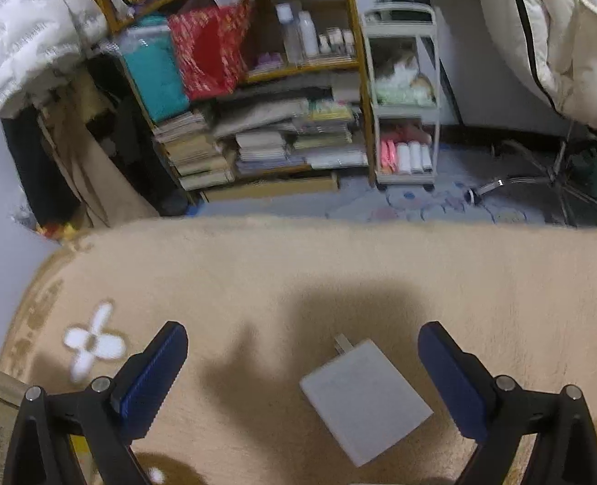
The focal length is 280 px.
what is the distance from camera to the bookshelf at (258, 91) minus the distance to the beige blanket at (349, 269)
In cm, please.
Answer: Depth difference is 51.9 cm.
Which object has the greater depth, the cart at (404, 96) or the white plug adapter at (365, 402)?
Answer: the cart
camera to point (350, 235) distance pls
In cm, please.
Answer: Point (350, 235) sits about 24.1 cm away.
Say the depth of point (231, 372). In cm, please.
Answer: I'd say 17.3 cm.
